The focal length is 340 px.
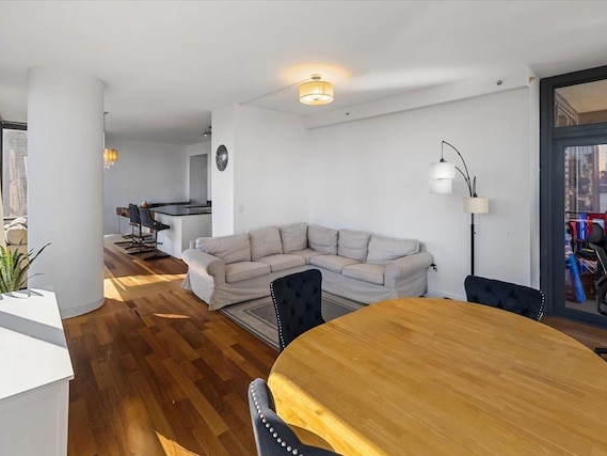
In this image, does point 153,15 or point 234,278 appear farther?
point 234,278

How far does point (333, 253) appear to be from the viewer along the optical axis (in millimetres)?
5218

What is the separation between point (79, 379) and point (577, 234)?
497cm

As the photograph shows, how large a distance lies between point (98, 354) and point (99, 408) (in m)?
0.87

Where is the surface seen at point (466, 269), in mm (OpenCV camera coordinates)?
(2060, 524, 4135)

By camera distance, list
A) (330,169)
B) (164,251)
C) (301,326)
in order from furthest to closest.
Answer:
(164,251) → (330,169) → (301,326)

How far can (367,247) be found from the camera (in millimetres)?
4838

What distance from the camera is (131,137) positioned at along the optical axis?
8.82 meters

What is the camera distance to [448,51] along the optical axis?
3.04m

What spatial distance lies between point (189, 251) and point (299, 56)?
2.81 meters

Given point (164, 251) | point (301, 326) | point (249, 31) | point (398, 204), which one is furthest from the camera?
point (164, 251)

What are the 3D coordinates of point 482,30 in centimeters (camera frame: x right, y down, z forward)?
(144, -158, 262)

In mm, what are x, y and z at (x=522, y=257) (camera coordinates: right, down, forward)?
(2453, 335, 3650)

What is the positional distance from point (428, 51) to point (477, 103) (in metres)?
1.28

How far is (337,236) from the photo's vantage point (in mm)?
5266

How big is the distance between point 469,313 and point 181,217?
579 centimetres

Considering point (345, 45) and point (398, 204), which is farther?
point (398, 204)

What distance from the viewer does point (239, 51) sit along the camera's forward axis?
10.1 ft

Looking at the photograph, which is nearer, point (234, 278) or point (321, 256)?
point (234, 278)

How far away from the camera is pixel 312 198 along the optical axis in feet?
20.1

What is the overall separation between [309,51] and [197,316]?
9.93ft

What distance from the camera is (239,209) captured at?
5221 millimetres

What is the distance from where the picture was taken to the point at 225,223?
5388 millimetres
